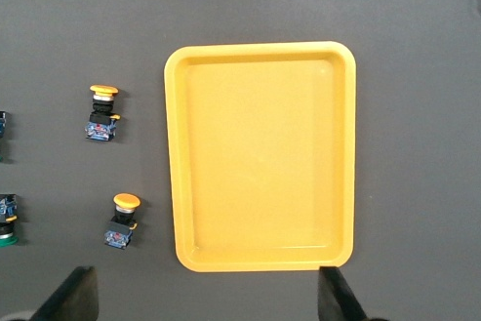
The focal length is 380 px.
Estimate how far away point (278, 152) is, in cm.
56.6
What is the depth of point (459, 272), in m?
0.59
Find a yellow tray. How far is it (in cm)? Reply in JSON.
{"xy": [261, 164], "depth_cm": 57.0}
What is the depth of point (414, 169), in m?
0.56
